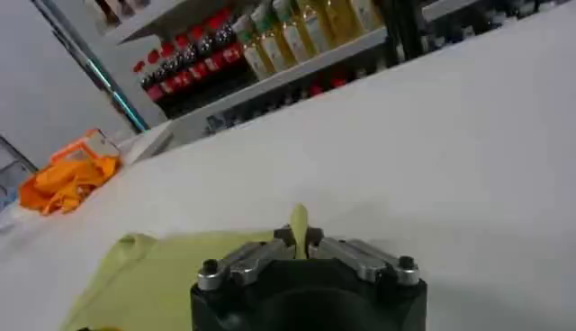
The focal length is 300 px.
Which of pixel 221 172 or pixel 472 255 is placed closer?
pixel 472 255

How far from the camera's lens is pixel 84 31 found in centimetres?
169.9

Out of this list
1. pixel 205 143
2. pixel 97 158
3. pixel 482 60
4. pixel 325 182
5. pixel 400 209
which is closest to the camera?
pixel 400 209

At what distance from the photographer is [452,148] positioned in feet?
0.82

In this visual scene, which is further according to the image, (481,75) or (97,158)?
(97,158)

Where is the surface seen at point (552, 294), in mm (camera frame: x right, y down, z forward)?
(125, 59, 141)

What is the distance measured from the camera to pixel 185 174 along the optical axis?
18.78 inches

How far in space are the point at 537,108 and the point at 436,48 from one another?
82.1 cm

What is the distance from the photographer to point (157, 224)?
38.8 cm

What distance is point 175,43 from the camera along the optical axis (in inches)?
41.95

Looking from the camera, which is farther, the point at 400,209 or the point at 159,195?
the point at 159,195

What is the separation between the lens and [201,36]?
97.0 cm

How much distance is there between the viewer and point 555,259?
0.498 ft

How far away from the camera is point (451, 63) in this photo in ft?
1.18

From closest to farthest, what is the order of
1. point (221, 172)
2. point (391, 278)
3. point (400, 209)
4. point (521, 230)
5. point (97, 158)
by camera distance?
point (391, 278), point (521, 230), point (400, 209), point (221, 172), point (97, 158)

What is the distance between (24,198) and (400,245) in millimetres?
865

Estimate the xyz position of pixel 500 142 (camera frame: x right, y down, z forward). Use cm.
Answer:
(16.3, -2.2, 22.9)

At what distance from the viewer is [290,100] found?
1154mm

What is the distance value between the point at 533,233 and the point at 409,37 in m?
0.72

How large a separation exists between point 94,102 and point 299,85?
4.914 ft

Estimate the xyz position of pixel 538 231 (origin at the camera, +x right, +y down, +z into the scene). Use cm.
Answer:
(13.9, 3.4, 16.6)

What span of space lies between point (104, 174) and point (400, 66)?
684 mm

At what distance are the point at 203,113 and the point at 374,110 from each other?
2.812ft
